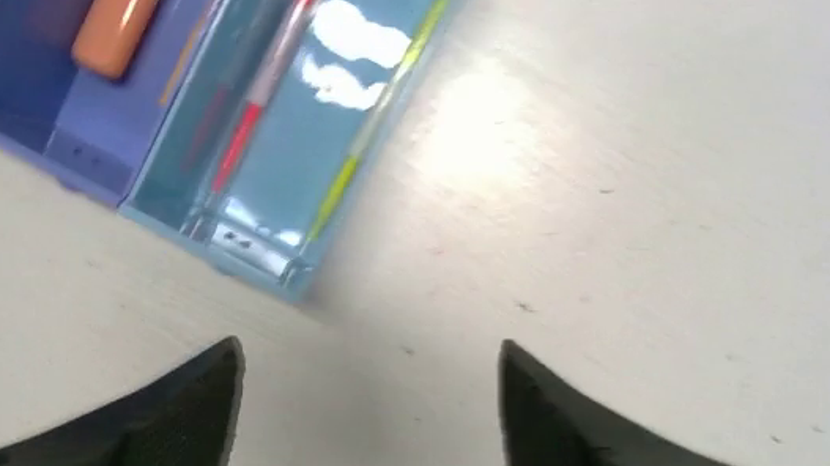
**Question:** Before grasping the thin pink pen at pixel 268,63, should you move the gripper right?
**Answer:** no

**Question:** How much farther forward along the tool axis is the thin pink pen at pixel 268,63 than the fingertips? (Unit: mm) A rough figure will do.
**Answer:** Approx. 177 millimeters.

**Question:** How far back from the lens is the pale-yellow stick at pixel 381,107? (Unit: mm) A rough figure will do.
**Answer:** The pale-yellow stick at pixel 381,107 sits about 289 millimeters away.

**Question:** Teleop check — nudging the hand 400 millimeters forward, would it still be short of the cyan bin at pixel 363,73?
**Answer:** no

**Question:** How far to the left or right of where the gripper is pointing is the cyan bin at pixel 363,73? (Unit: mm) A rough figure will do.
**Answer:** Around 9 millimeters left.

